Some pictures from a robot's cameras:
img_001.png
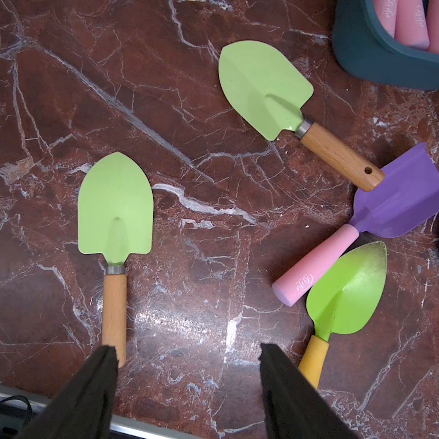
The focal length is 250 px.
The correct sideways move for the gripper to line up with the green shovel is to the left.
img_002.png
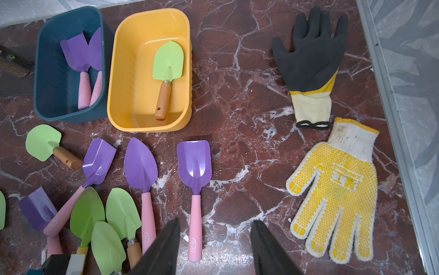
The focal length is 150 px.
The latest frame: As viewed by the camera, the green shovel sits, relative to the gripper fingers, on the left.
